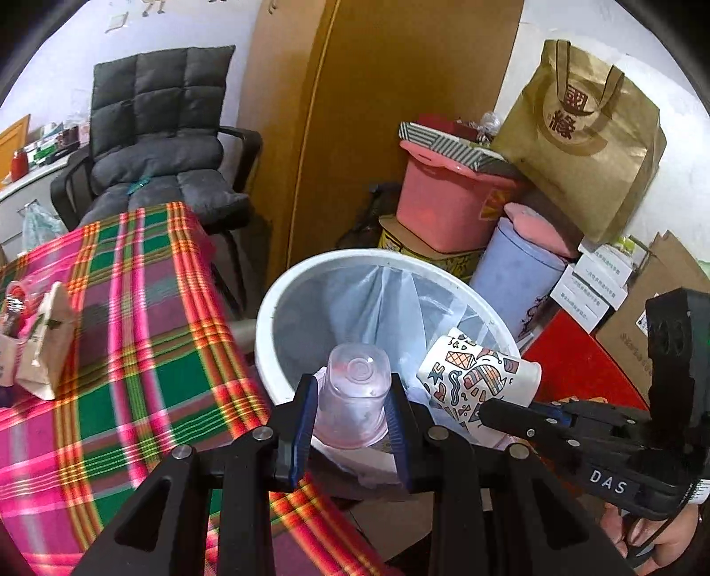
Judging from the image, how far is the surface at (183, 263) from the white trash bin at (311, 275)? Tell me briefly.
That's roughly 13.3 centimeters.
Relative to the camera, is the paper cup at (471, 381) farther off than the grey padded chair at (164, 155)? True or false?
false
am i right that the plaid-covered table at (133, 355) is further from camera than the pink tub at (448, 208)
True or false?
false
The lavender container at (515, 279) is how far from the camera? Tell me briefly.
It's roughly 48.3 centimeters from the lens.
